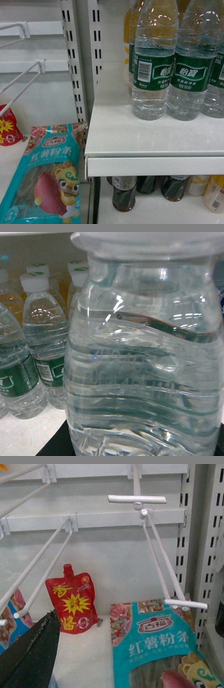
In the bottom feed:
[request] what's the forward distance to the teal noodle pack at pixel [155, 648] from the fingertips along the tool axis
Give it in mm. Answer in a sentence.
[reply] To be level with the teal noodle pack at pixel [155, 648], the gripper must still advance 283 mm.
